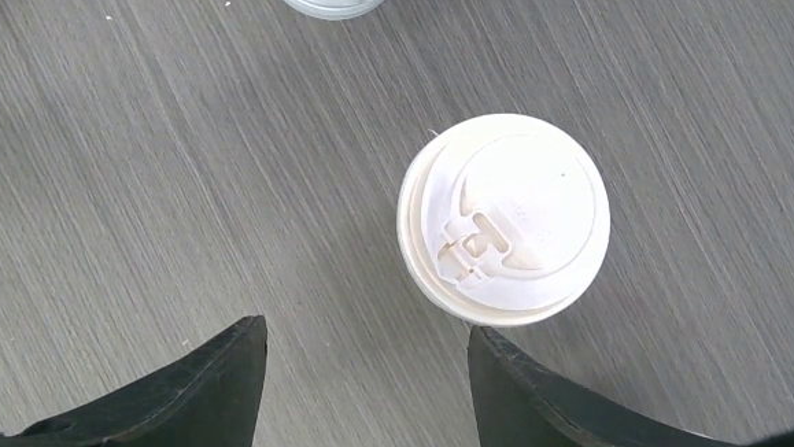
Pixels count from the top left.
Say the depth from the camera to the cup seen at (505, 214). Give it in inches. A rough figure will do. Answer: Maybe 9 in.
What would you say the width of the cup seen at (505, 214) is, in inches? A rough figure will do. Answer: It measures about 3 in.
